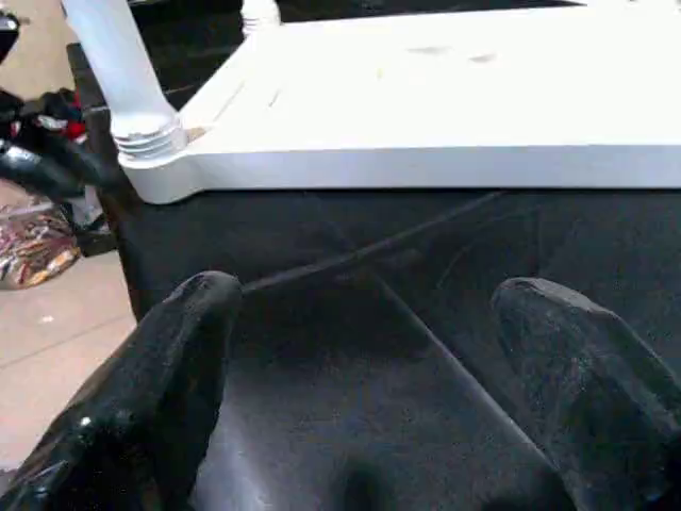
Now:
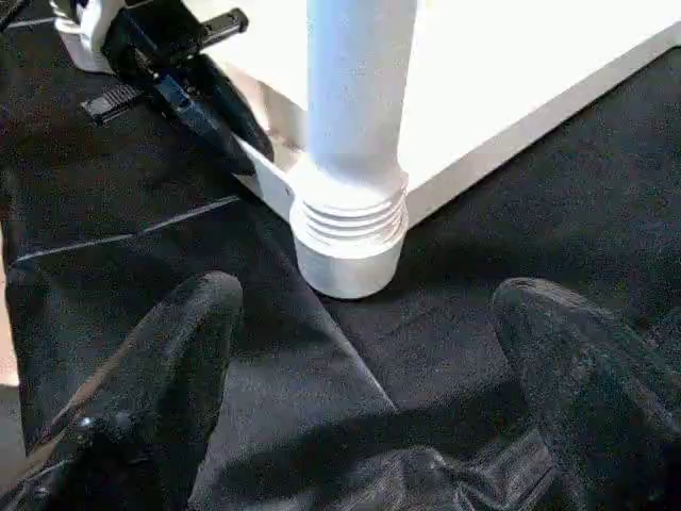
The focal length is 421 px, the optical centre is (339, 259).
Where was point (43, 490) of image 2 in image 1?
on the gripper
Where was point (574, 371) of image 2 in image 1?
on the gripper
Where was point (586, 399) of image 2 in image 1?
on the gripper
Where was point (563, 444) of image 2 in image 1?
on the gripper
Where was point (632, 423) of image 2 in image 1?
on the gripper
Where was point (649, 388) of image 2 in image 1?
on the gripper
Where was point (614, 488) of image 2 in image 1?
on the gripper
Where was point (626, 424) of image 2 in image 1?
on the gripper
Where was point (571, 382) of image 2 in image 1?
on the gripper
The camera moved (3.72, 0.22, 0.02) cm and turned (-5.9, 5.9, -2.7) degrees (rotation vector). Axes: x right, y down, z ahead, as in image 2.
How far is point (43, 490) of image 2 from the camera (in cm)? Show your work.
Match in image 1: it moves with the camera, so can't triangulate
Depth by eye ≈ 5.0 cm
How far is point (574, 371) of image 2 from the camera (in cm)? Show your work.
Match in image 1: it moves with the camera, so can't triangulate
Depth by eye ≈ 7.0 cm
